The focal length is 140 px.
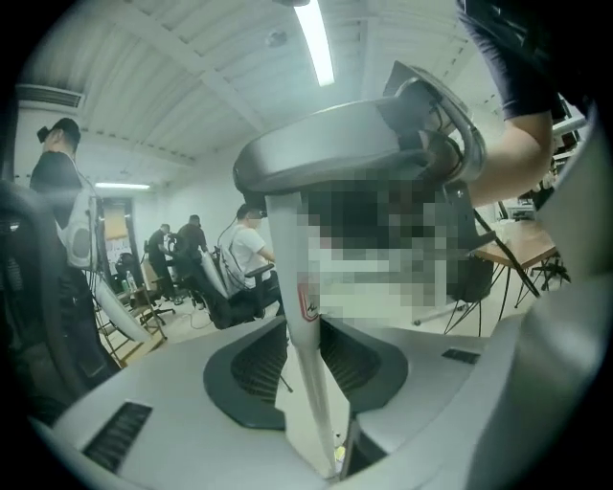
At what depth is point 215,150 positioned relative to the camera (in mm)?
2438

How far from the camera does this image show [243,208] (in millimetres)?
1284

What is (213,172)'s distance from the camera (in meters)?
2.48

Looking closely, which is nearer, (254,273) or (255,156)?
(255,156)

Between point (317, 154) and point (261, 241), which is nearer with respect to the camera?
point (317, 154)

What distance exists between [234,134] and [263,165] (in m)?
3.11

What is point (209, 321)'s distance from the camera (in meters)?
1.58

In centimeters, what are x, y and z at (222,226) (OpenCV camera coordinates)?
(-148.5, -24.7, 250.7)

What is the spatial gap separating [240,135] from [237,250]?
2451mm

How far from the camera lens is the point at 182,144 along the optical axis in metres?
1.94

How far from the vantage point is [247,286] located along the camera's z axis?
1.10 meters

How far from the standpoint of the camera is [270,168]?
0.07 m

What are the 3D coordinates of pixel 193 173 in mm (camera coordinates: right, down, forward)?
(-2417, -1479, 2629)

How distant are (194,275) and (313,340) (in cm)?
107.6

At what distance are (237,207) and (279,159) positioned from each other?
2.65 metres

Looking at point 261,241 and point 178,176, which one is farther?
point 178,176

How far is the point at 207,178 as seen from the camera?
2.53 metres
